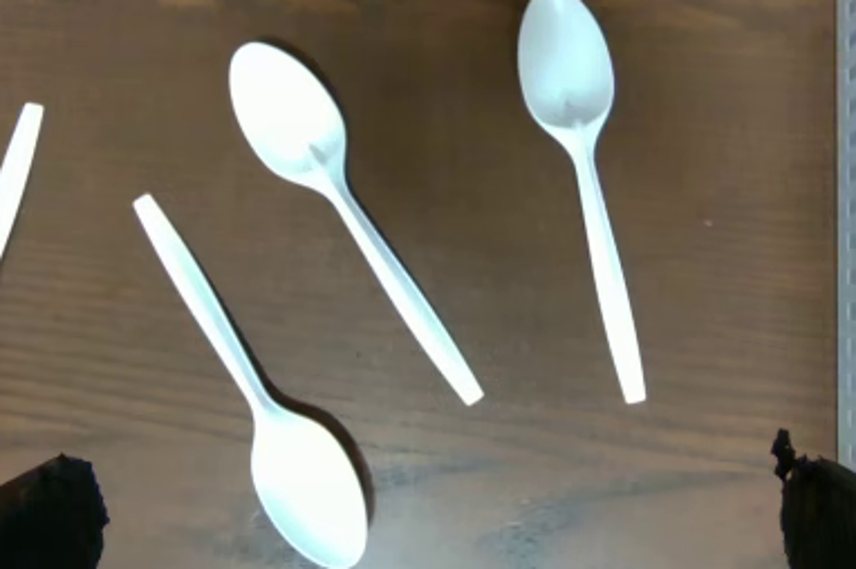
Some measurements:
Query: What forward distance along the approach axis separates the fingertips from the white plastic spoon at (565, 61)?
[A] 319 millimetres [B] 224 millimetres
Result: B
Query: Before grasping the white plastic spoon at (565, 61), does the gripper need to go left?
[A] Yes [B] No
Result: B
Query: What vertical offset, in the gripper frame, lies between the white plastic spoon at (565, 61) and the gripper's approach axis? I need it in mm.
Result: 8 millimetres up.
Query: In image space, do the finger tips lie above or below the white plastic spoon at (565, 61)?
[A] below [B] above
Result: A
